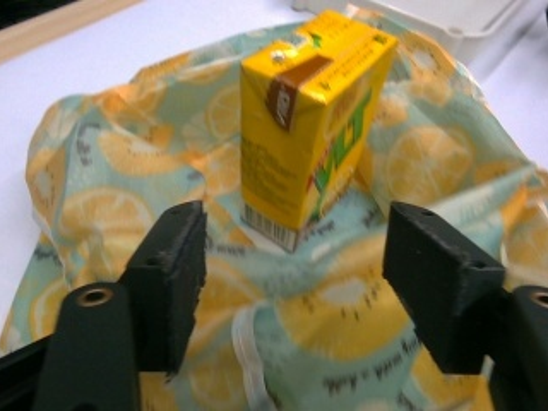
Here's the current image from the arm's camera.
(1) So how far is the yellow drink carton @ column 312, row 120 from the cloth @ column 416, row 172? Say it as you would aloud.
Solution: nine centimetres
(2) I need to know which of point column 475, row 343 and the cloth @ column 416, row 172 is farther from the camera.
Solution: the cloth @ column 416, row 172
(3) Using depth, how far is point column 232, row 223 from point column 362, row 269? Say it as you would aloud.
Solution: ten centimetres
(4) Now find how far point column 475, row 343 is from point column 216, row 98. Say it as you would aloud.
Solution: nineteen centimetres
(5) Please compute the straight-line distance between point column 309, row 266 and point column 415, row 120. Say it as you would aloud.
Solution: thirteen centimetres
